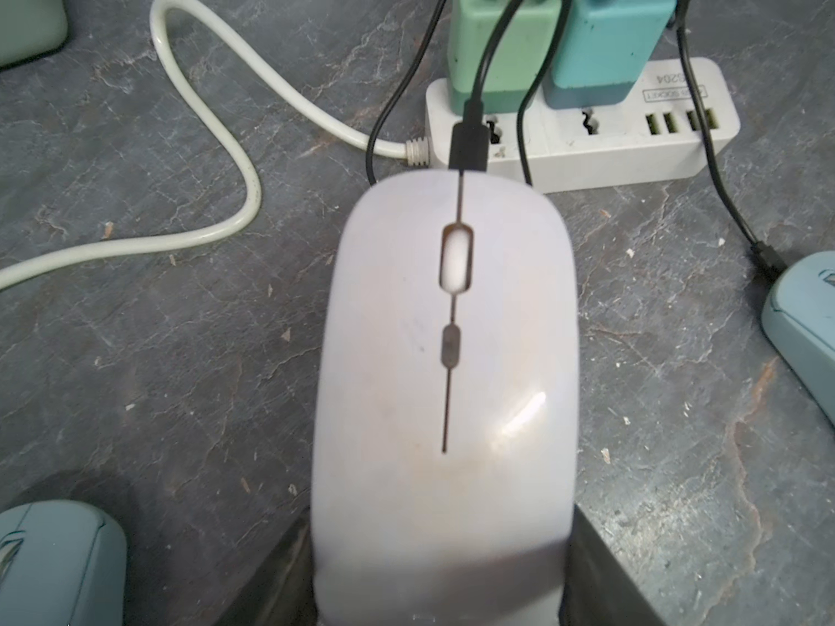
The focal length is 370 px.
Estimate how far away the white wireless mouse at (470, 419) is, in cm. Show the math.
Real size: about 5.6 cm
Edge pixels: (317, 412), (577, 424)
Apparent size = sqrt((577 - 317)^2 + (424 - 412)^2) = 260 px
Distance from the camera = focal length * real size / apparent size = 370 * 5.6 / 260 = 8.0 cm
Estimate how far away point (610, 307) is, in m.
0.192
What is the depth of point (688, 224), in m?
0.206
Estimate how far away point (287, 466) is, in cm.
16.8
